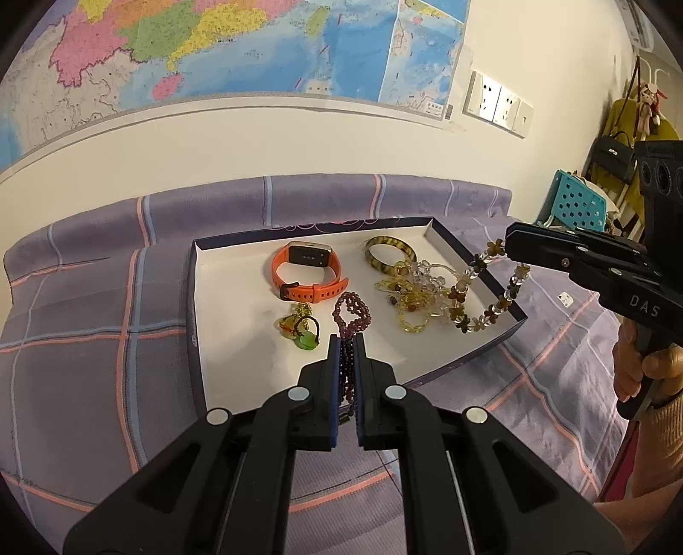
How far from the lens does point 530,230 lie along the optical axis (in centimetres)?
12.5

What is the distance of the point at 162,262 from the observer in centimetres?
22.5

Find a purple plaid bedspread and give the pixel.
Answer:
(86, 325)

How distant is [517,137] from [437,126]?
272mm

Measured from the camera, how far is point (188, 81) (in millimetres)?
193

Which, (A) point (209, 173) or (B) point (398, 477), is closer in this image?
(B) point (398, 477)

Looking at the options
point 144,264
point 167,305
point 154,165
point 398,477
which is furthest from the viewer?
point 154,165

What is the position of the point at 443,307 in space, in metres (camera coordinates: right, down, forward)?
(0.094, 0.030, 0.235)

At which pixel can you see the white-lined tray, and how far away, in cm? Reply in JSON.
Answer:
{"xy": [231, 308], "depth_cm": 21.0}

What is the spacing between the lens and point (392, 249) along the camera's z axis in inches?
12.39

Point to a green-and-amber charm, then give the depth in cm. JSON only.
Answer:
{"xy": [301, 329], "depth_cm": 19.6}

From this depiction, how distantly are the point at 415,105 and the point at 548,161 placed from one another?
578 millimetres

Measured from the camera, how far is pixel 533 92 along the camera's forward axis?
0.37m

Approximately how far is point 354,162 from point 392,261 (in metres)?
0.17

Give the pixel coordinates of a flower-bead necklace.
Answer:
(474,299)

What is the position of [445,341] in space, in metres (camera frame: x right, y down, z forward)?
(0.093, 0.061, 0.224)

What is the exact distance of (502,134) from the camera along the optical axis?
43.2cm

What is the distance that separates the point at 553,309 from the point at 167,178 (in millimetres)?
546

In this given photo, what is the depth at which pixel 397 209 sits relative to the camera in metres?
0.42

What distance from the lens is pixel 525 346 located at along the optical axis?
0.762 ft

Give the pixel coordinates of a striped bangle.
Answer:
(389, 254)

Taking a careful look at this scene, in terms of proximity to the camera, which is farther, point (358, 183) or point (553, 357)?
point (358, 183)

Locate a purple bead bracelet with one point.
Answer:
(351, 314)
